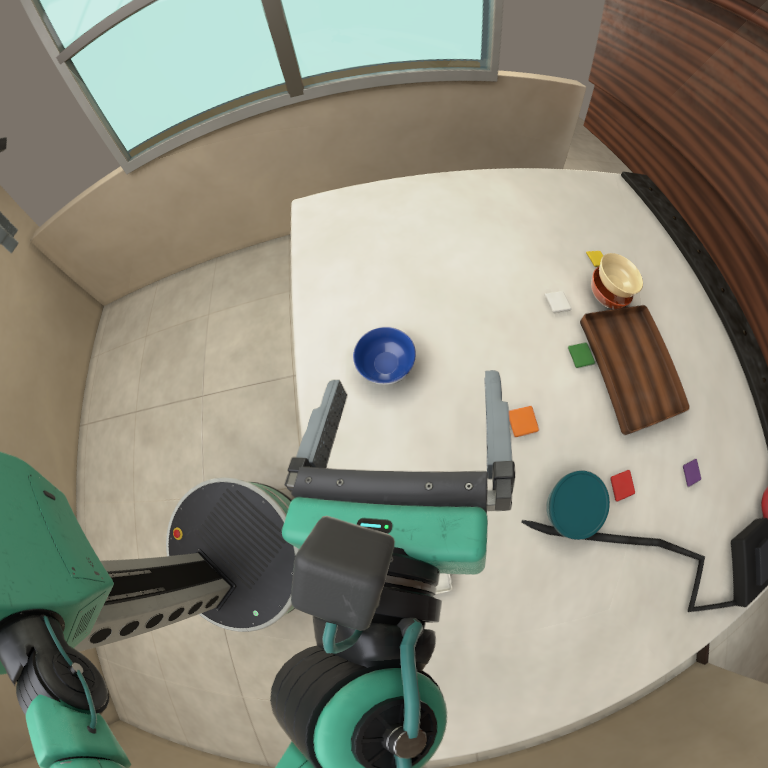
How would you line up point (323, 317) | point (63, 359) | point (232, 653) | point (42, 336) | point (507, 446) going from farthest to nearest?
point (63, 359), point (42, 336), point (232, 653), point (323, 317), point (507, 446)

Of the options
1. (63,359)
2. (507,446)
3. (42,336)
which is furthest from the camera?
(63,359)

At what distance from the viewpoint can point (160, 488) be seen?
133.9 centimetres

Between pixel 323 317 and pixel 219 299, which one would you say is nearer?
pixel 323 317

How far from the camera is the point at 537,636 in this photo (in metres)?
0.415

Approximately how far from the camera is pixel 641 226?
714 millimetres

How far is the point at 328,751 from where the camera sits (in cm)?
6.9

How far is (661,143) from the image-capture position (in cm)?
70.1

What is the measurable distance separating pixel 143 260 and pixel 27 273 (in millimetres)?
845

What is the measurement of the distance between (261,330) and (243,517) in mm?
943

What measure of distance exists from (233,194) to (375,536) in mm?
1906

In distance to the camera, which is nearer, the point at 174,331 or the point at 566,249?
the point at 566,249

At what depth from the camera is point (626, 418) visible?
531mm

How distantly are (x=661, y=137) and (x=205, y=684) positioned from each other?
119.79 inches

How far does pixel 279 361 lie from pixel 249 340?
227 mm

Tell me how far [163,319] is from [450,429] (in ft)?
6.328

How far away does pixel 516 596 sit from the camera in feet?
1.475

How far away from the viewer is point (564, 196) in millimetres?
767

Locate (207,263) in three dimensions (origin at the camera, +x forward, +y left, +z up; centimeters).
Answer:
(183.9, 113.4, 77.4)

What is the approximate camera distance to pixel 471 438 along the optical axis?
558 millimetres

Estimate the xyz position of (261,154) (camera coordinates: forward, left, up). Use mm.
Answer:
(1283, 599, 1122)

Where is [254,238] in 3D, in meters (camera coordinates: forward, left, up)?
(1.786, 0.786, 0.883)

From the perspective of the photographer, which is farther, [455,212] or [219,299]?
[219,299]
